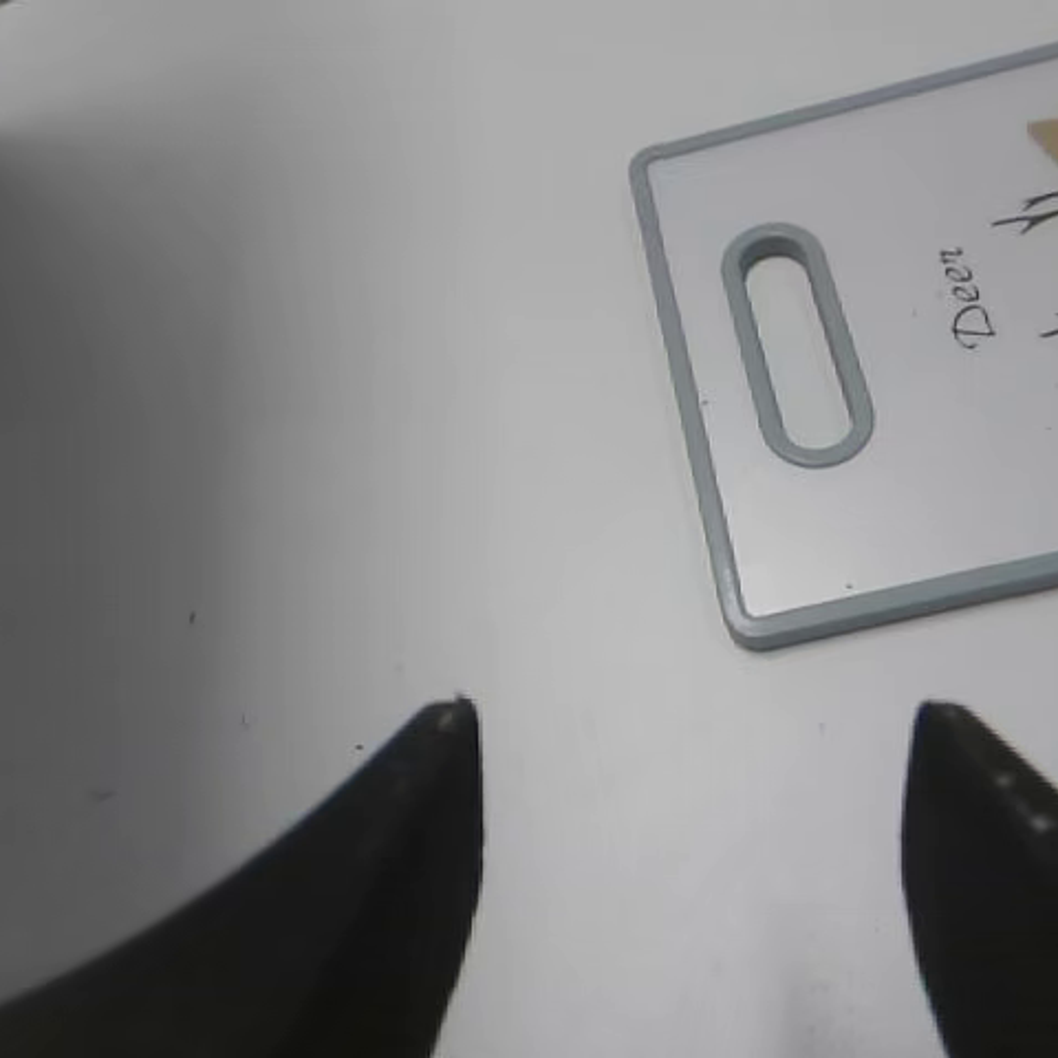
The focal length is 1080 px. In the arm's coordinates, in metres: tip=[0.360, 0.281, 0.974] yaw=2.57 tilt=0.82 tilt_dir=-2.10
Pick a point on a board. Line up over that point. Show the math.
Board: at (907, 508)
Spot straight below the gripper: (714, 939)
Gap right in the picture ~ 0.065 m
Gap up in the picture ~ 0.131 m
Picture right, in the arm's axes = (cos(yaw), sin(yaw)) = (cos(2.57), sin(2.57)) = (-0.841, 0.541)
Picture up, in the arm's axes = (-sin(yaw), cos(yaw)) = (-0.541, -0.841)
Move = gap right * picture right + gap up * picture up = 0.065 * (-0.841, 0.541) + 0.131 * (-0.541, -0.841) = (-0.126, -0.075) m
New position = tip + move = (0.360, 0.281) + (-0.126, -0.075) = (0.234, 0.206) m
Length of the move = sqrt((-0.126)**2 + (-0.075)**2) = 0.147 m
Lined up to begin with (within 0.02 m)? 0.147 >= 0.02, so no
